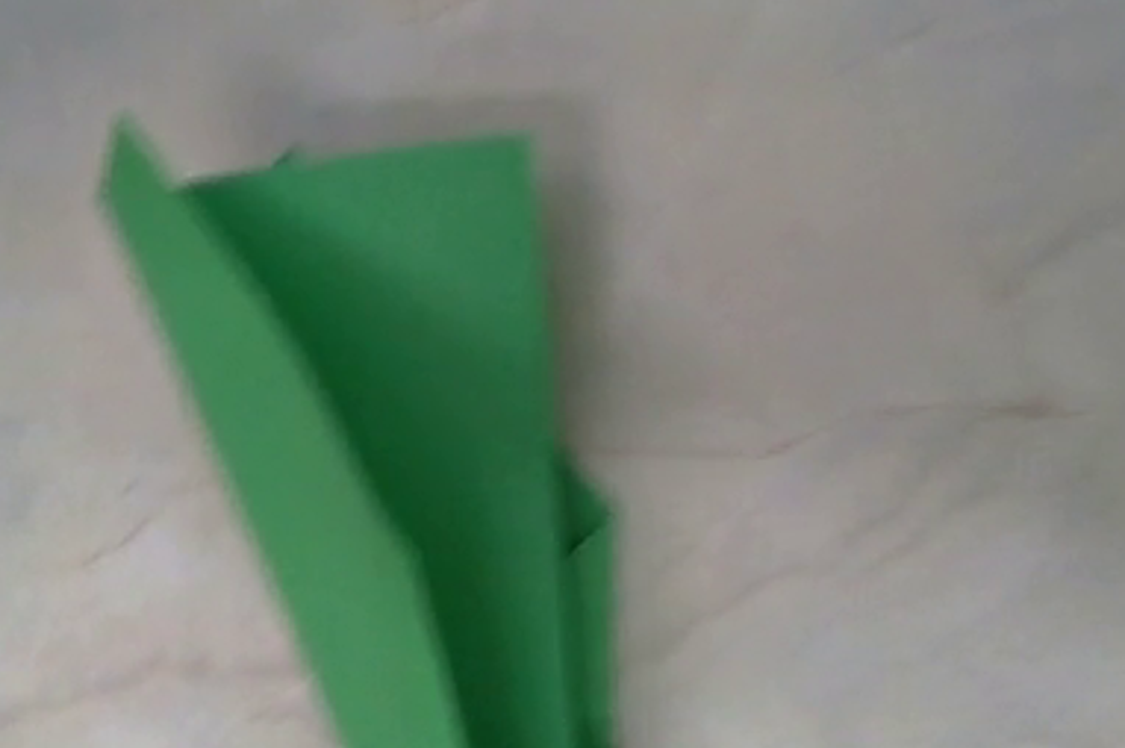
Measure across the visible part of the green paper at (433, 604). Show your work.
True size ≈ 5.5 cm
Edge pixels: (308, 658), (611, 528)
Size in pixels = √((611 - 308)² + (658 - 528)²) = 330 px
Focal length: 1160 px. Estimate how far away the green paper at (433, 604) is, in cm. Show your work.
Depth = focal length × true size / size in pixels = 1160 × 5.5 / 330 = 19.3 cm
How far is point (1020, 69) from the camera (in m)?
0.161
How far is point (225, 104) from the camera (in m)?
0.234
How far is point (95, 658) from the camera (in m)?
0.246
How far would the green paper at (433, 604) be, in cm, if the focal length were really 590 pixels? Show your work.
Depth = focal length × true size / size in pixels = 590 × 5.5 / 330 = 9.8 cm
